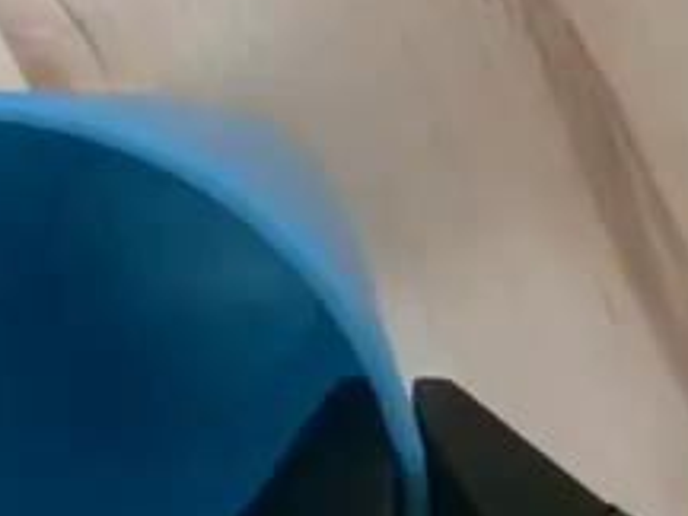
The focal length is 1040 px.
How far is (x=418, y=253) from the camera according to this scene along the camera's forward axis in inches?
7.56

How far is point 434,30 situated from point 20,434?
96 mm

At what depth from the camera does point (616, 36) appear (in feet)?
0.582

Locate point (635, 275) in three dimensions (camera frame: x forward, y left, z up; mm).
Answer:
(188, -52, -3)

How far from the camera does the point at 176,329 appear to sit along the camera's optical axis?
0.576 ft

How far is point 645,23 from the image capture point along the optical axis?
0.578 ft

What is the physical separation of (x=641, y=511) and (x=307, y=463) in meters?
0.133

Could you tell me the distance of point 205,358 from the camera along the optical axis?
0.176 meters

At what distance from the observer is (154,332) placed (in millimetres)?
176

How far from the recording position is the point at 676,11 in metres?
0.175

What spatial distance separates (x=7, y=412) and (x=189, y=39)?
7.4 centimetres

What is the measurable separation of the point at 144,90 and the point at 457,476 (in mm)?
128

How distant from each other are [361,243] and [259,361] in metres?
0.031

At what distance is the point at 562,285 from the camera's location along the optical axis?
19.0 cm

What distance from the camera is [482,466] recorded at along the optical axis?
0.273 feet

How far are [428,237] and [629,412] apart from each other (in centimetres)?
5.0

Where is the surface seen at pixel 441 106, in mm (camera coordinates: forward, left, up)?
(185, -17, 27)

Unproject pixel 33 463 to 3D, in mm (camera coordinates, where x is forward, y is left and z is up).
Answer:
(152, 46, -30)
